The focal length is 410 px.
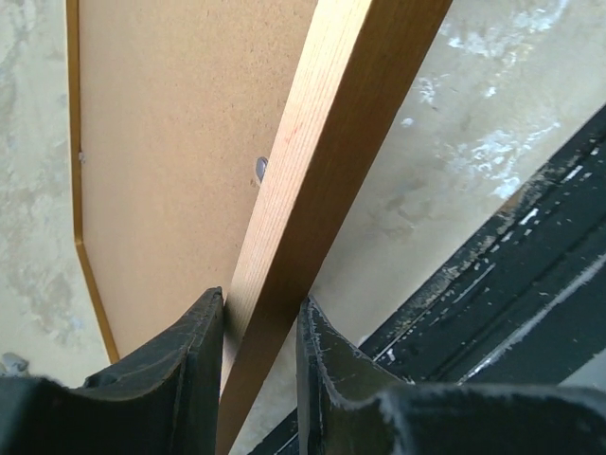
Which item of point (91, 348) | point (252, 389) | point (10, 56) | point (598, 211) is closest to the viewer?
point (252, 389)

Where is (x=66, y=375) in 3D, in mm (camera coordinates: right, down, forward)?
(-299, 187, 495)

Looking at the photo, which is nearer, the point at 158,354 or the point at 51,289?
the point at 158,354

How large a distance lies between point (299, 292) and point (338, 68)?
7.1 cm

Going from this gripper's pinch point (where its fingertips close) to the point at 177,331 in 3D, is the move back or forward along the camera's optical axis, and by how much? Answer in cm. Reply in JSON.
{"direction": "back", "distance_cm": 5.0}

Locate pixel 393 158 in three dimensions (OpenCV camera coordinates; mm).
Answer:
(81, -62, 373)

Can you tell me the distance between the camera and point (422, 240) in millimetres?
365

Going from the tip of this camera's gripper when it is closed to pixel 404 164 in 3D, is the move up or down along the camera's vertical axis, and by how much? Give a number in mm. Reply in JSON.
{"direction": "up", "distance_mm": 82}

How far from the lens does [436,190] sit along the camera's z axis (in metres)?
0.362

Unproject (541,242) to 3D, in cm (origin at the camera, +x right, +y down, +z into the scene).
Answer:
(19.5, 1.2, 34.0)

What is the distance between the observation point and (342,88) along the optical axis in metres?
0.082

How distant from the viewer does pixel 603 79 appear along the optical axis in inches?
12.77

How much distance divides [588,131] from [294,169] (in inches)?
13.04

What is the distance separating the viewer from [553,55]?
335mm

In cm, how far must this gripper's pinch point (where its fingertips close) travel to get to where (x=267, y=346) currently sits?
1.7

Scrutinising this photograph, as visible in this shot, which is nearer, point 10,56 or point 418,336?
point 418,336

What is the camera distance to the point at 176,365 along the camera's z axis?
0.078 meters

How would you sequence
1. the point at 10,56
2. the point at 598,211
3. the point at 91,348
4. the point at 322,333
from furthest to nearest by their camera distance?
1. the point at 10,56
2. the point at 91,348
3. the point at 598,211
4. the point at 322,333

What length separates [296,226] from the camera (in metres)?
0.107

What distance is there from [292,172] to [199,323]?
46 millimetres

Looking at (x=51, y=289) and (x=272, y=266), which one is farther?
(x=51, y=289)

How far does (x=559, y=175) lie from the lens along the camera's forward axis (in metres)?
0.336

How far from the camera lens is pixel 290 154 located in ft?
0.320

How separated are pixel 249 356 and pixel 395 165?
274 mm

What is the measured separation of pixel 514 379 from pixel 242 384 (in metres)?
0.286

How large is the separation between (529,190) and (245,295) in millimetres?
302

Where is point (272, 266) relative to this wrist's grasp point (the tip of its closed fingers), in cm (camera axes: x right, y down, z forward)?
(0.6, -1.5, -3.4)
